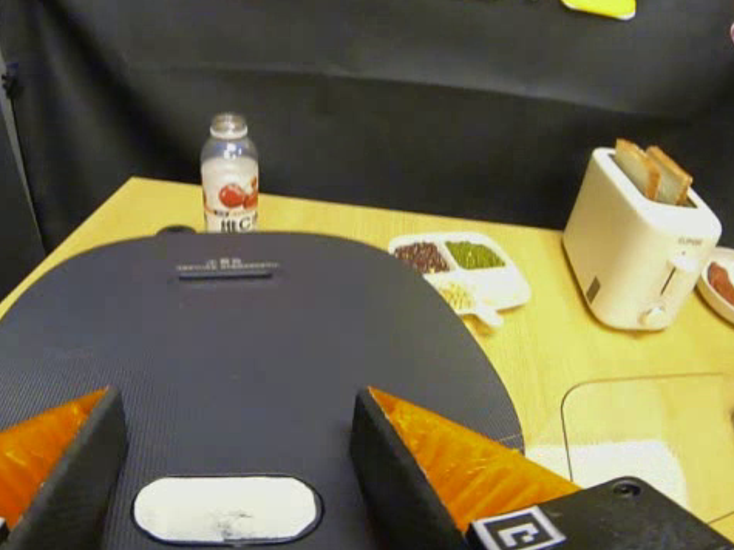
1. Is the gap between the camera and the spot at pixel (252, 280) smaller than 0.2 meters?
no
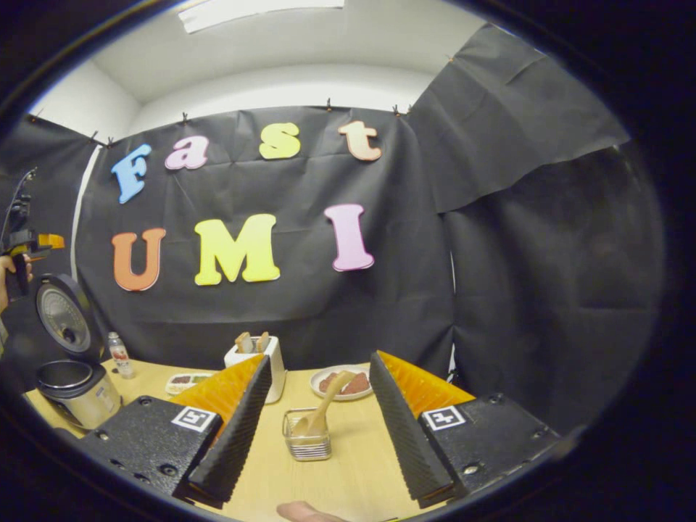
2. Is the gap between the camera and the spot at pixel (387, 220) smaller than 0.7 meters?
no
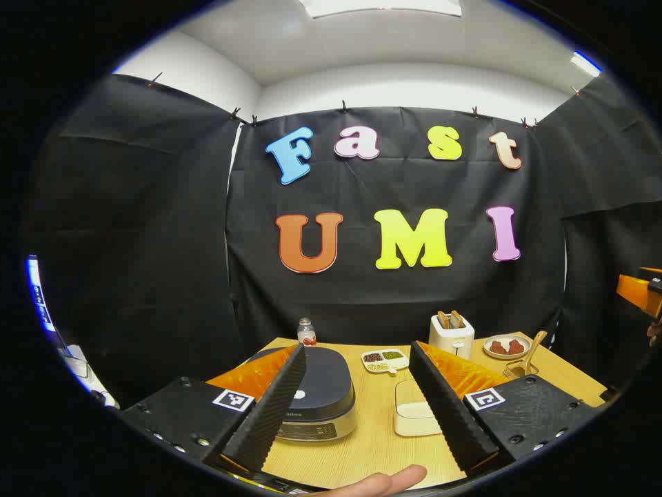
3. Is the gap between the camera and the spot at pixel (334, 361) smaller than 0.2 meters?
no
